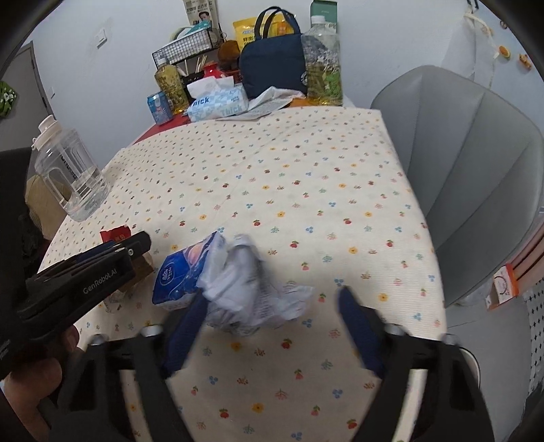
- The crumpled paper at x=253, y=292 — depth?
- roughly 4.6 inches
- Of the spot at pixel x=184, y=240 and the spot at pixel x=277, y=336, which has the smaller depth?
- the spot at pixel x=277, y=336
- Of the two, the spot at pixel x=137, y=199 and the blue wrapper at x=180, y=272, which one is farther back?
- the spot at pixel x=137, y=199
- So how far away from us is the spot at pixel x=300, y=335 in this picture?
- roughly 5.4 inches
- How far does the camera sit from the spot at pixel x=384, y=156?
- roughly 10.2 inches
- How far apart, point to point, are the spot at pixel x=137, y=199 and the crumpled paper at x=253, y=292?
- roughly 10.9 inches
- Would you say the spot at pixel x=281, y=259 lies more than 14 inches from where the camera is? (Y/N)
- N
